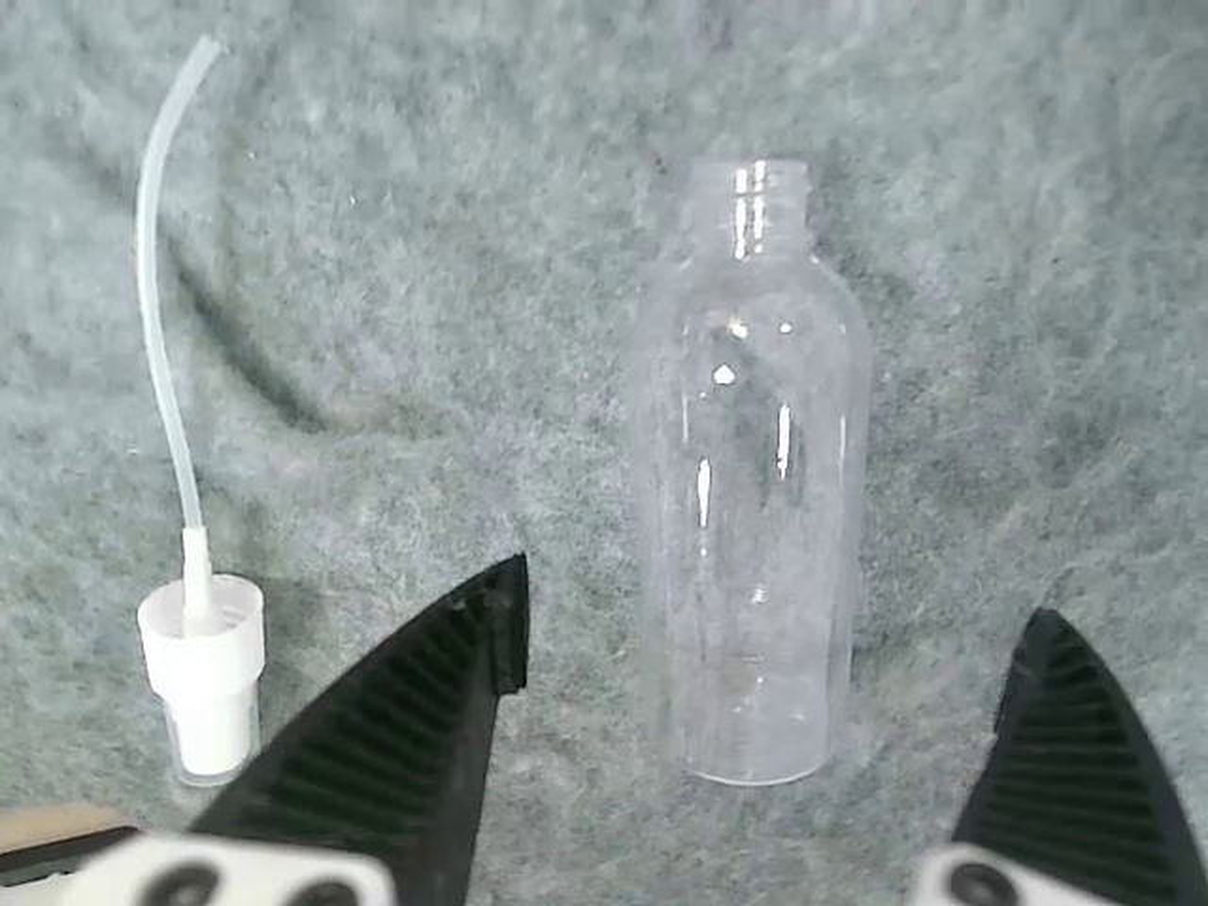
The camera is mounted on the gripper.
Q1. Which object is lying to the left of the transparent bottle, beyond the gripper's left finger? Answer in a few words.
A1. a white spray pump with a tube

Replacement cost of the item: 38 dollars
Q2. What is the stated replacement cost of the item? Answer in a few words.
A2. 38 dollars

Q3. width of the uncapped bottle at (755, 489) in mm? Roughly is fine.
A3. 50 mm

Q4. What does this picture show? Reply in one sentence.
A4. A clear, empty bottle with no cap and a white spray pump with a long tube lie on a grey-green fuzzy cloth, with the two black fingers of a gripper in view.

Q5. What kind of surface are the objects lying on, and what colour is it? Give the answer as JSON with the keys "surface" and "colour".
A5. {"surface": "fuzzy cloth", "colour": "grey-green"}

